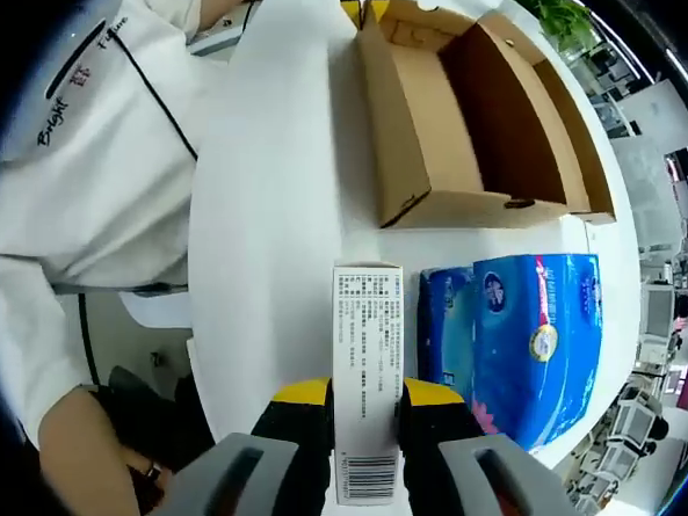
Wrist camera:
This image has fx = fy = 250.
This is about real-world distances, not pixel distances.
> Distance, pixel column 443, row 274 to pixel column 448, row 215?
Around 4 cm.
> Which is farther out, the barcode at column 371, row 478 or pixel column 443, row 274?
Pixel column 443, row 274.
> Depth of pixel column 214, row 400 from the viewer?
Around 17 cm.
> Compute the norm of the vector from pixel column 390, row 147 to the barcode at column 371, row 478.
Around 21 cm.
> What's the z-distance of pixel column 324, row 405 from the camera?
Around 8 cm.
> What's the distance to pixel column 429, row 321 from the camera position?
Around 18 cm.
> is pixel column 390, row 147 closer than 9 cm to the camera
Reply YES or NO.
NO.
